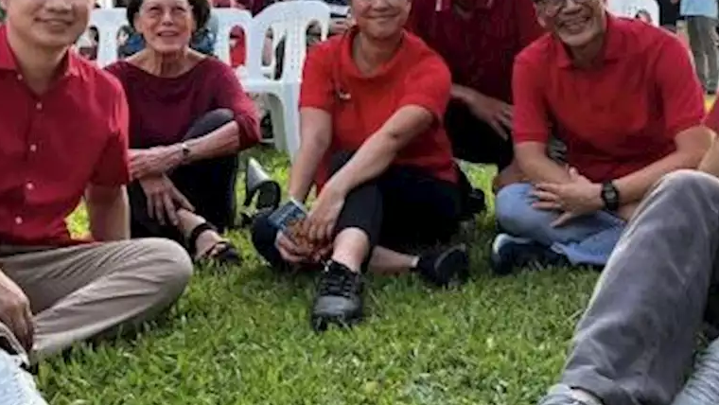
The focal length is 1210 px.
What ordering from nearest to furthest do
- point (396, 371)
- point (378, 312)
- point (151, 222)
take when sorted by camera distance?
point (396, 371) < point (378, 312) < point (151, 222)

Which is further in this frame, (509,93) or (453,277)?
(509,93)

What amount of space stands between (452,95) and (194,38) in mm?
2310

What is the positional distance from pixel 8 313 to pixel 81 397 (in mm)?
311

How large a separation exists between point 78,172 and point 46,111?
0.23 metres

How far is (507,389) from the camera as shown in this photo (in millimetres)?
3261

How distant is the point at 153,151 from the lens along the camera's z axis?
16.8ft

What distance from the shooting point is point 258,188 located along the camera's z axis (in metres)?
5.72

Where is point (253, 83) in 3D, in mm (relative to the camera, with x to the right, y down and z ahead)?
(-706, -790, 8146)

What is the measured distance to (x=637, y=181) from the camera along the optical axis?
14.3 ft

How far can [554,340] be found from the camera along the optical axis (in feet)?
12.1

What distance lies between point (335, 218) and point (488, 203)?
1876 millimetres

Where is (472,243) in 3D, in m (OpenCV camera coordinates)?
(0.49, 0.18, 5.25)

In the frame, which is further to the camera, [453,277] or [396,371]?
[453,277]

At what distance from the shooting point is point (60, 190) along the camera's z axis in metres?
3.86

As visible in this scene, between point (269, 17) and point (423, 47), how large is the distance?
12.9 ft

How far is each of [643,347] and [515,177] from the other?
2.76m

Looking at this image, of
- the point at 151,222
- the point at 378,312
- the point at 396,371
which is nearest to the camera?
the point at 396,371

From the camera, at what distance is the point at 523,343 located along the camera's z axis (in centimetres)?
362

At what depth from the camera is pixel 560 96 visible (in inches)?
179

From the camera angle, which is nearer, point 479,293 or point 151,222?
point 479,293

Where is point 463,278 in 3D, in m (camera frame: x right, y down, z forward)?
(0.39, 0.29, 4.59)

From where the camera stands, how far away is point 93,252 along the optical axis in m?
3.91
